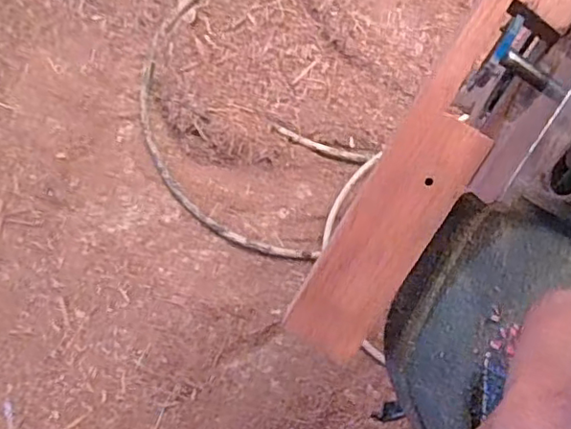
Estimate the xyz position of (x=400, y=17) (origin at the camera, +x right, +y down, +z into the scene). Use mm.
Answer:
(127, -211, 668)

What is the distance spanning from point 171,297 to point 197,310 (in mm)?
31

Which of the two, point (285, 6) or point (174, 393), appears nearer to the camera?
point (174, 393)

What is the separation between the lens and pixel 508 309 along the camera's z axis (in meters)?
0.199

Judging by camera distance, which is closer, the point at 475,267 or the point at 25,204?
the point at 475,267

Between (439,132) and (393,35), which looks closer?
(439,132)

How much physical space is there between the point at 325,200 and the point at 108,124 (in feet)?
0.813

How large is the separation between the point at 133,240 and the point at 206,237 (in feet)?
0.248

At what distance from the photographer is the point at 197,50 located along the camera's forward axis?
0.685 m

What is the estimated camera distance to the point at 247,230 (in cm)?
63.3

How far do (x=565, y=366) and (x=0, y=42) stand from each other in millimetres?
767

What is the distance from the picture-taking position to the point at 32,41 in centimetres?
75.2

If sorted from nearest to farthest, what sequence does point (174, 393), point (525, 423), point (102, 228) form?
1. point (525, 423)
2. point (174, 393)
3. point (102, 228)

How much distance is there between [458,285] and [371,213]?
0.135ft

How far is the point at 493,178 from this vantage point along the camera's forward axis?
0.629 feet

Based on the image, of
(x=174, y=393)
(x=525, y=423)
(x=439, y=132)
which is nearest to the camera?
(x=525, y=423)

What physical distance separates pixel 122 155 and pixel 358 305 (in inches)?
20.09

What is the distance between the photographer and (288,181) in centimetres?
64.0

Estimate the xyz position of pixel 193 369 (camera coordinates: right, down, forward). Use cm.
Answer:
(-8.6, 14.9, 60.5)

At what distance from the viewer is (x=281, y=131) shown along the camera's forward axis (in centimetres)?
64.8

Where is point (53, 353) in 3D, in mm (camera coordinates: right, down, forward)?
(-222, 138, 640)

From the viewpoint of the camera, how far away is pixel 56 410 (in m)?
0.615

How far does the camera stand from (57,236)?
679mm
